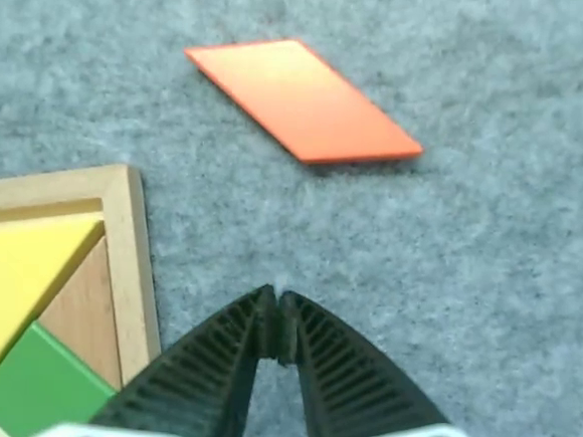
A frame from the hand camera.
Question: Can you tell how far the surface at (192, 392) is from the camera (centimeters)?
Answer: The camera is 8.8 centimeters from the surface at (192, 392).

Question: Can you tell how far the orange parallelogram at (302, 99) is from the camera (centimeters)?
Answer: The camera is 13.1 centimeters from the orange parallelogram at (302, 99).

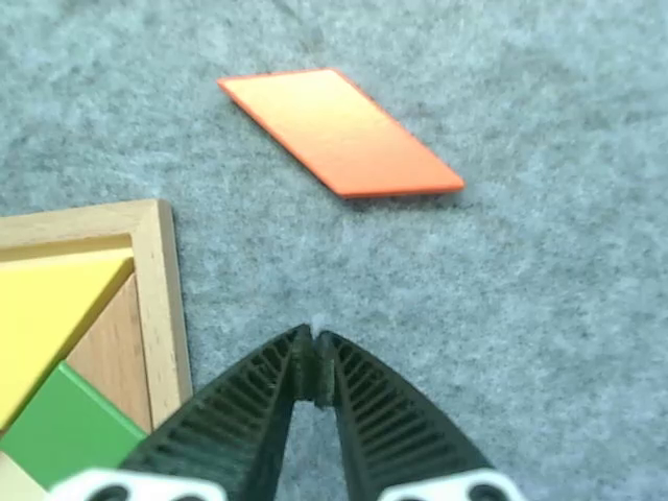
Question: Can you tell how far the orange parallelogram at (339, 129) is from the camera (centimeters)?
Answer: The camera is 13.1 centimeters from the orange parallelogram at (339, 129).

Question: Can you tell how far the surface at (227, 430) is from the camera (centimeters)?
Answer: The camera is 8.8 centimeters from the surface at (227, 430).

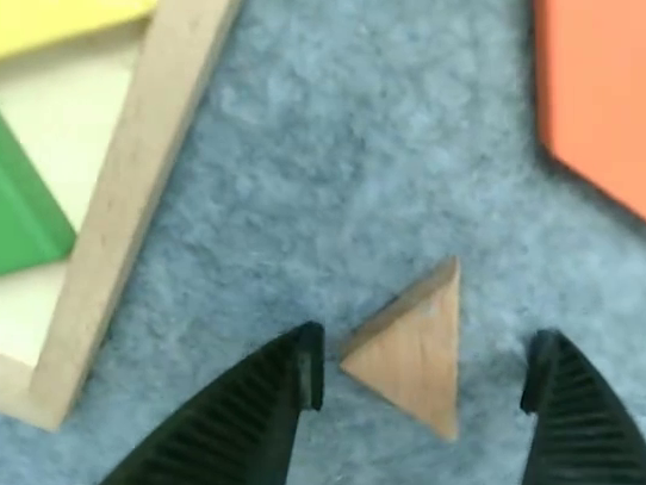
Question: Can you tell how far the surface at (298, 91) is from the camera (centimeters)?
Answer: The camera is 9.2 centimeters from the surface at (298, 91).

Question: Can you tell how far the small wood-coloured triangle at (414, 355) is from the camera (centimeters)?
Answer: The camera is 10.6 centimeters from the small wood-coloured triangle at (414, 355).

